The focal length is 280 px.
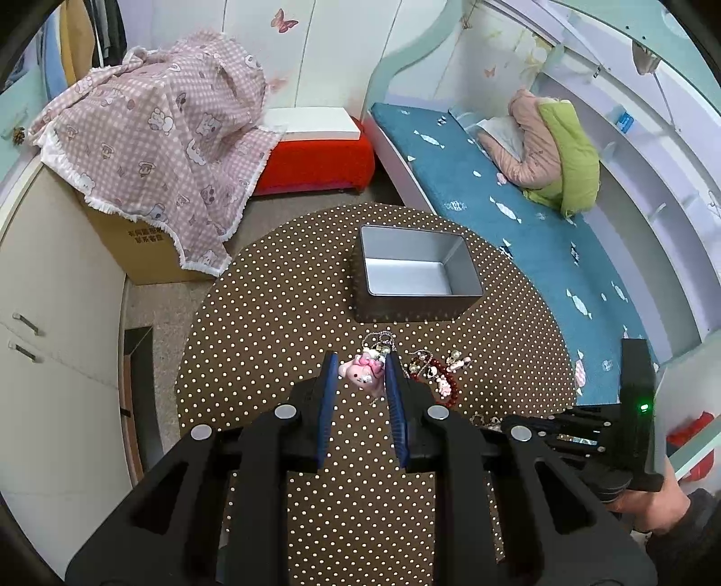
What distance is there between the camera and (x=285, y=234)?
0.369 m

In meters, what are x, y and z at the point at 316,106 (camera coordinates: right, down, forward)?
(-0.236, -0.976, 1.227)

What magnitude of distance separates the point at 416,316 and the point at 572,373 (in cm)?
31.5

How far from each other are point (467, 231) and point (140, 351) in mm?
1174

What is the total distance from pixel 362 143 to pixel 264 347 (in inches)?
46.51

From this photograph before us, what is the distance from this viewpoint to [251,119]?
35.93 inches

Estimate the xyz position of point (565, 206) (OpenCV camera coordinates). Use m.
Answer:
(1.033, -0.424, 1.068)

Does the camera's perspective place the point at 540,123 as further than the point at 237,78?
Yes

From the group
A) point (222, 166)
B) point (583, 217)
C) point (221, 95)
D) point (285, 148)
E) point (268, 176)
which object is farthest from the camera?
point (583, 217)

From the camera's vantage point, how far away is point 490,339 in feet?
1.167

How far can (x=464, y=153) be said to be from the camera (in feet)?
3.909

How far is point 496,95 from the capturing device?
1.317 meters

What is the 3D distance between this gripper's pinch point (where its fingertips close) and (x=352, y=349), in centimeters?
18.2

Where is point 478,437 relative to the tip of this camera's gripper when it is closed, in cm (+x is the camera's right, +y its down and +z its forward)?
(3.4, 0.8, -6.4)

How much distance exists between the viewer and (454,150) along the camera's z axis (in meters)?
1.179

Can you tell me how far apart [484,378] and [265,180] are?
120.9 cm

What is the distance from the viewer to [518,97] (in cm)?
101.7

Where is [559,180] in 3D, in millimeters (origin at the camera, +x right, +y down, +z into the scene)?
(954, -524, 998)

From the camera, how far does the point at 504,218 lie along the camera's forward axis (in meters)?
0.997

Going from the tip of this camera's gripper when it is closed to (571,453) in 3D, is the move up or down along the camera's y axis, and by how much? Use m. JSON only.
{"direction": "down", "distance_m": 0.098}

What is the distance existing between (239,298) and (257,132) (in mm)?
1014

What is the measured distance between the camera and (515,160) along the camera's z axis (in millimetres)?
1121

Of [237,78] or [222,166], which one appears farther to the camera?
[222,166]

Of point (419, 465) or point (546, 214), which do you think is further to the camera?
point (546, 214)

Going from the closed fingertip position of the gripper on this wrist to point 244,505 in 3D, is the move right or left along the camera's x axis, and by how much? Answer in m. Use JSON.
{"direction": "left", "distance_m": 0.025}

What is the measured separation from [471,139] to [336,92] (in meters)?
0.786

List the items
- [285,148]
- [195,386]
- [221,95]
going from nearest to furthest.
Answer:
[195,386] < [221,95] < [285,148]
